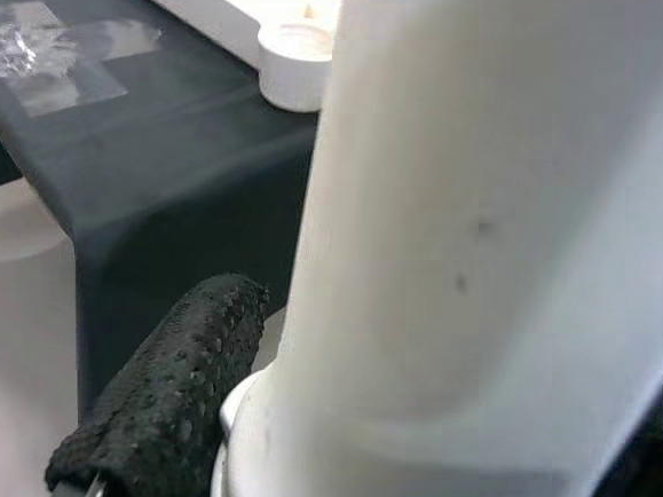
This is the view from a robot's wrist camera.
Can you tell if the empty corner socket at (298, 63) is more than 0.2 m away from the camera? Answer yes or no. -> Yes.
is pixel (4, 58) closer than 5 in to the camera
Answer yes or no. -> No.
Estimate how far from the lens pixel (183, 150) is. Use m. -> 0.256 m or so.
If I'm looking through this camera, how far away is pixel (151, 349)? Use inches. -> Approximately 2.6 in.
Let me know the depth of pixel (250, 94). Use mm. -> I'd say 305 mm.
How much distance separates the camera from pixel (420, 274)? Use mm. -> 58 mm or so.
